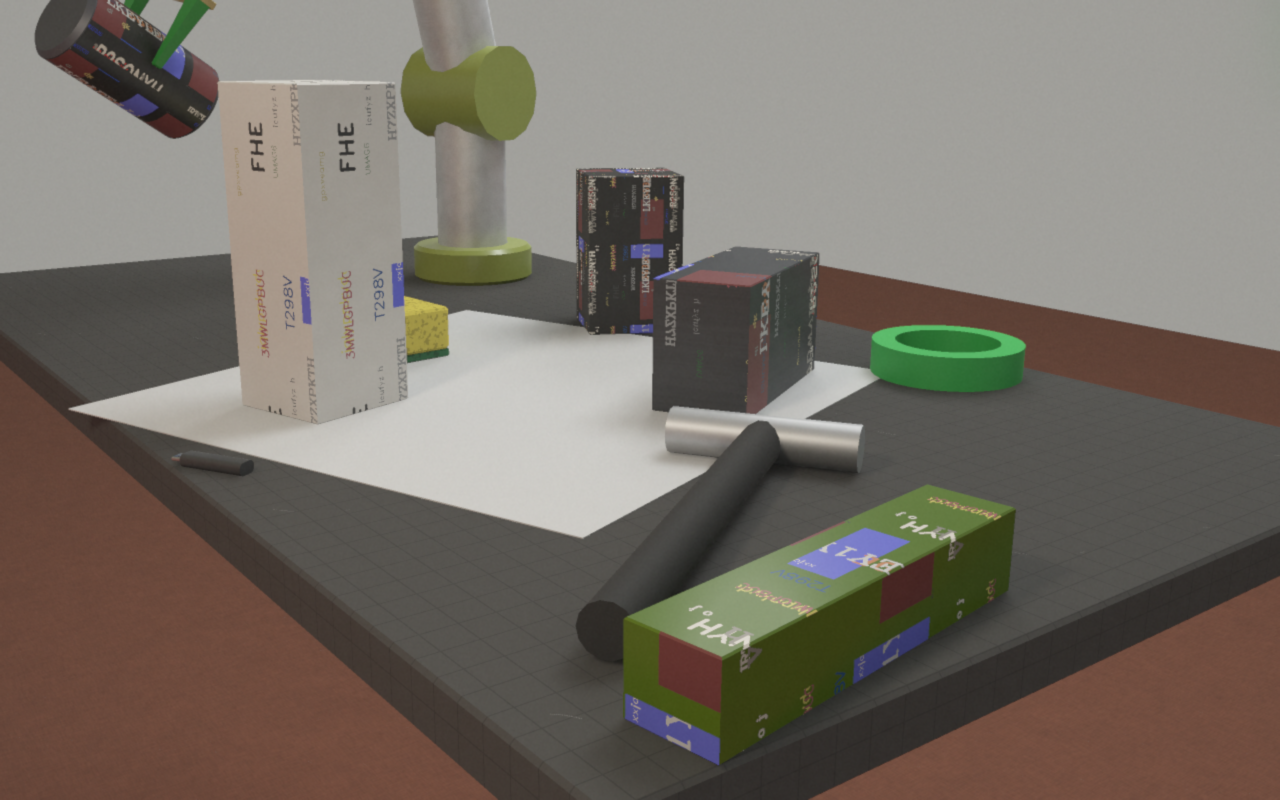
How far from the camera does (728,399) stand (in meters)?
0.794

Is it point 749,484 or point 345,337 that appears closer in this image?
point 749,484

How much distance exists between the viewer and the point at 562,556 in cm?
58.1

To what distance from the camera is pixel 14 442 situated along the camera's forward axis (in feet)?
11.942

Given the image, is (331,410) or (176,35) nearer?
(331,410)

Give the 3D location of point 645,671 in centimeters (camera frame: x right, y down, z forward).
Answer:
(0.2, 9.2, 42.6)

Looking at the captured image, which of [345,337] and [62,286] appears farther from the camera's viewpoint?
[62,286]

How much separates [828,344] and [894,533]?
520mm

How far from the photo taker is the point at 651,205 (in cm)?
101.7

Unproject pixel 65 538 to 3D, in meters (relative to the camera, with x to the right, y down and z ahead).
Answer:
(-1.337, 0.322, 2.930)

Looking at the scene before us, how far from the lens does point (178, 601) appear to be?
2.601 meters

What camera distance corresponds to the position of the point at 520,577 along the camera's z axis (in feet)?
1.829

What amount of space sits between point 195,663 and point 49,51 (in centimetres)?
166.5

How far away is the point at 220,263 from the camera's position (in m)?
1.372

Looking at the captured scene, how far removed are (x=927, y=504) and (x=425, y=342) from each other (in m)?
0.501

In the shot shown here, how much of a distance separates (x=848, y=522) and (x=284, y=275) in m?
0.413

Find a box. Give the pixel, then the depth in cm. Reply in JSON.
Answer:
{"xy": [734, 329], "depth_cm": 78.1}

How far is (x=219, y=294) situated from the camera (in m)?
1.198
